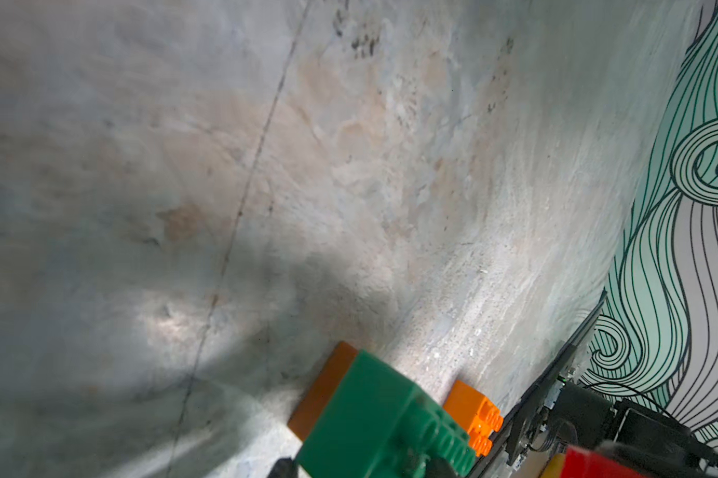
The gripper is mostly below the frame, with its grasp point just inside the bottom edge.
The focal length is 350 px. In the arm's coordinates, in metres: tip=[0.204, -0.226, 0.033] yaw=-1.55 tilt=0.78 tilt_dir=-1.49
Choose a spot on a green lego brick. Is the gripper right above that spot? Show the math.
Green lego brick: pixel (376, 440)
Where the gripper would land: (356, 469)
Offset right in the picture ≈ 0.003 m
Offset up in the picture ≈ 0.012 m
Picture right, in the arm's axes = (cos(yaw), sin(yaw)) = (cos(-1.55), sin(-1.55)) = (0.021, -1.000)
Picture up, in the arm's axes = (-sin(yaw), cos(yaw)) = (1.000, 0.021)
Move = offset right · picture right + offset up · picture up = 0.003 · (0.021, -1.000) + 0.012 · (1.000, 0.021) = (0.012, -0.003) m
New position = tip + move = (0.204, -0.226) + (0.012, -0.003) = (0.216, -0.229) m
Distance to move = √(0.012² + (-0.003)²) = 0.012 m
Lined up (within 0.02 m)? 0.012 < 0.02, so yes
